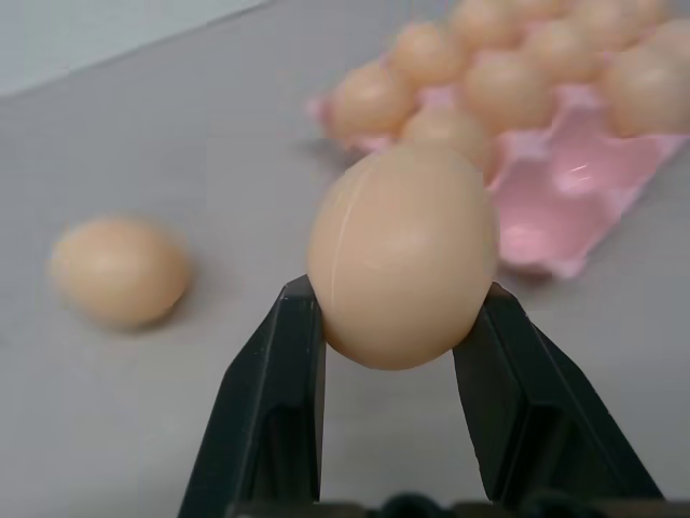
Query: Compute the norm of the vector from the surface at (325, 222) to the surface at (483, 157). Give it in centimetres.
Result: ~11.0 cm
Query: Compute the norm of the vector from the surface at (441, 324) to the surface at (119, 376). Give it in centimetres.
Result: ~12.0 cm
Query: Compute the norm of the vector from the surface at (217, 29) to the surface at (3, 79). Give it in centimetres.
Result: ~13.1 cm
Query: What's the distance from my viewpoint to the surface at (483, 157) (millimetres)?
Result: ~168 mm
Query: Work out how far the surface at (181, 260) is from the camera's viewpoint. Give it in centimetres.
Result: ~15.2 cm
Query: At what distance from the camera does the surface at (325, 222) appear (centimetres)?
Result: ~8.2 cm
